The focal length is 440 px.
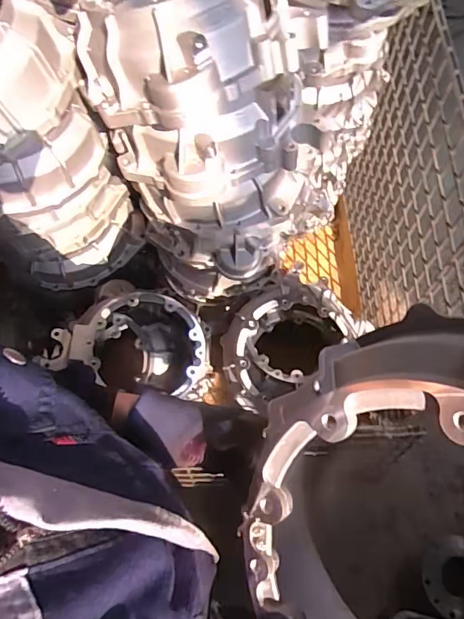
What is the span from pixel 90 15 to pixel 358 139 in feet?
2.170

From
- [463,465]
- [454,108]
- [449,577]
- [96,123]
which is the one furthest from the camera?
[463,465]

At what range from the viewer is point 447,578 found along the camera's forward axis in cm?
110.9

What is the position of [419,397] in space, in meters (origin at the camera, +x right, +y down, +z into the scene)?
(0.114, 0.052, 0.265)

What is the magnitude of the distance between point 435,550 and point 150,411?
3.513 ft

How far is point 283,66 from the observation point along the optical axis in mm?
589

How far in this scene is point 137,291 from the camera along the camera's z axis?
1007mm

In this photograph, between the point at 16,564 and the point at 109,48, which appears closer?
the point at 16,564

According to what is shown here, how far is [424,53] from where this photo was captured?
30.06 inches

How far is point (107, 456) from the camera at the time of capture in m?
0.297

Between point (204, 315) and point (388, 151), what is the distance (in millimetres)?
592

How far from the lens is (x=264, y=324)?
3.805ft

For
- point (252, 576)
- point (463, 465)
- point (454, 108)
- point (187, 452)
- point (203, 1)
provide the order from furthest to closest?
point (463, 465)
point (454, 108)
point (203, 1)
point (187, 452)
point (252, 576)

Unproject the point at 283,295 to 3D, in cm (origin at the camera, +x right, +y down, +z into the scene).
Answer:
(11.1, -3.2, 92.7)

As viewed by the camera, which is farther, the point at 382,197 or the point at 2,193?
the point at 382,197

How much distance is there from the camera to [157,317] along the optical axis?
1.075m

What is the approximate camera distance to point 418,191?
785 millimetres

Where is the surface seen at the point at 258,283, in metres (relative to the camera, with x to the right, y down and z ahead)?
(0.071, -0.068, 1.107)

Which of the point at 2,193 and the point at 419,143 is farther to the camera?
the point at 419,143

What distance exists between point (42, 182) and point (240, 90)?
34.1 cm

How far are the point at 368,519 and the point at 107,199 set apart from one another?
42.27 inches

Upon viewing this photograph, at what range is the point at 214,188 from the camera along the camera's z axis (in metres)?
0.685

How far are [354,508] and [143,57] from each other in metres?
1.215
